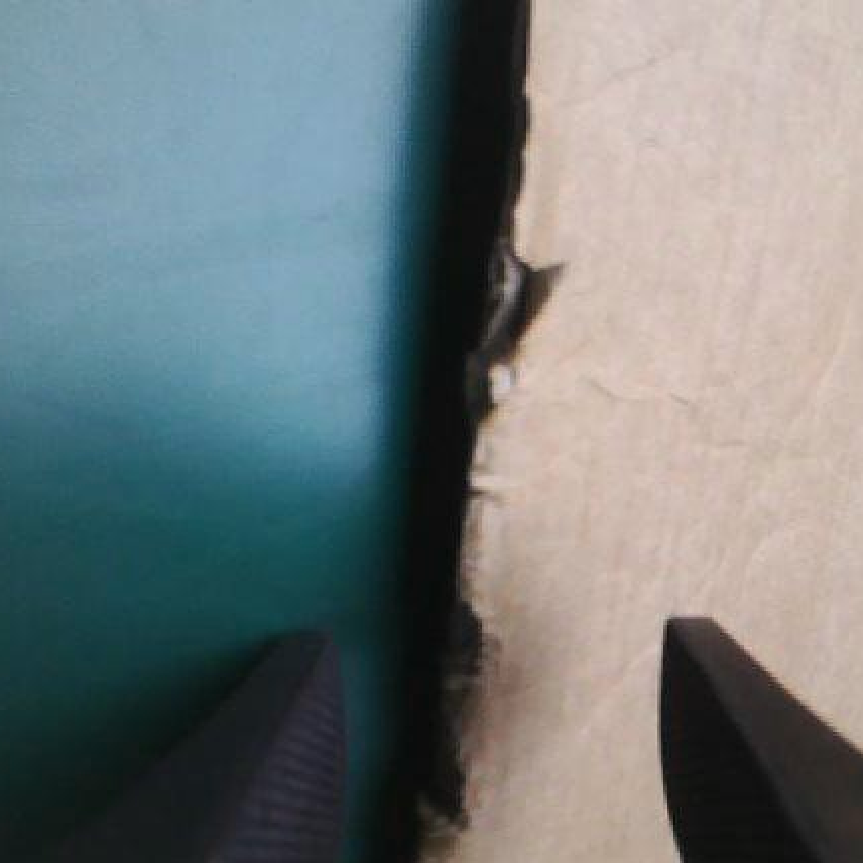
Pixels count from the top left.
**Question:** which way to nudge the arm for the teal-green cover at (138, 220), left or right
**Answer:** Left for the teal-green cover at (138, 220).

